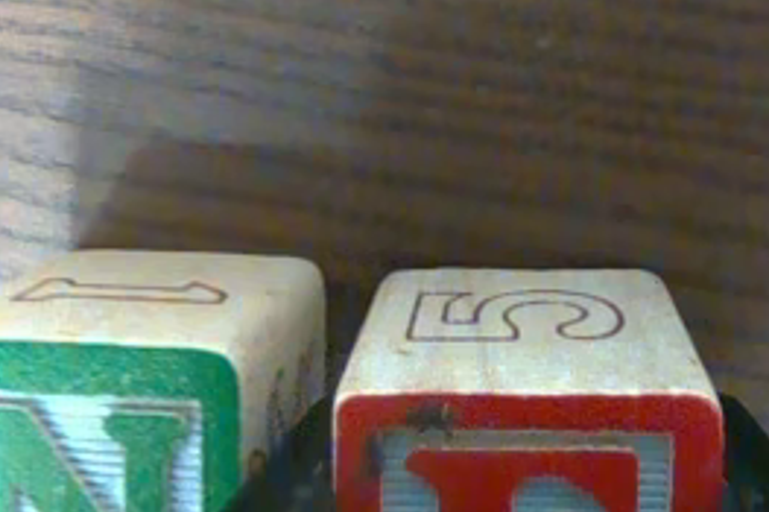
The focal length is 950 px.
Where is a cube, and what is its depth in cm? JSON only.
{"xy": [530, 408], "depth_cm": 7.3}
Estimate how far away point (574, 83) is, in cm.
10.1
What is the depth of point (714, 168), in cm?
10.2
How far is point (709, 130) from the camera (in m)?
0.101
